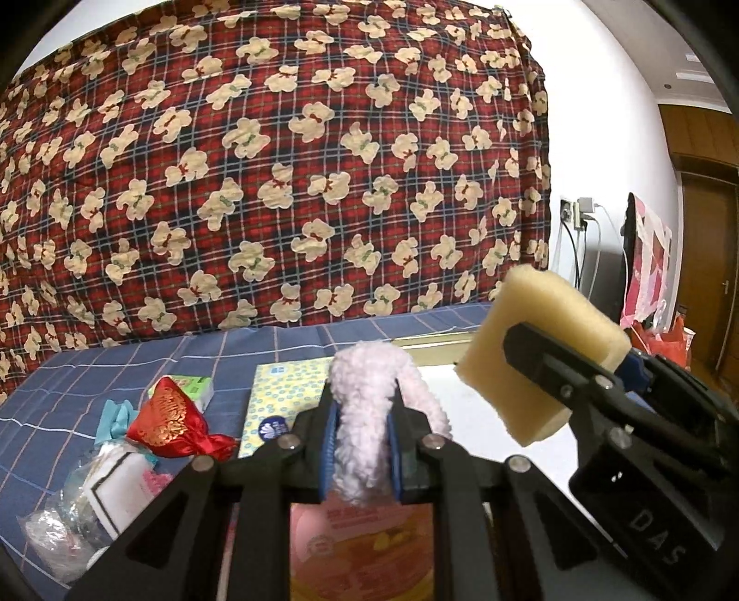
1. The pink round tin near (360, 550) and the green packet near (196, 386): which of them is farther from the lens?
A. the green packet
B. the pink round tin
A.
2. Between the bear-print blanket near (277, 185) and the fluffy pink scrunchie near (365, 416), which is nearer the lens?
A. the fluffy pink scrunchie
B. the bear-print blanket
A.
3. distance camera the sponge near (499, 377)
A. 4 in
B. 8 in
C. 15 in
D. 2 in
A.
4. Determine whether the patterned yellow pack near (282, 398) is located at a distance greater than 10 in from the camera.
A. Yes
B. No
B.
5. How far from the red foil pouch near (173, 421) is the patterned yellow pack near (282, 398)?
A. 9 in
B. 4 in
B.
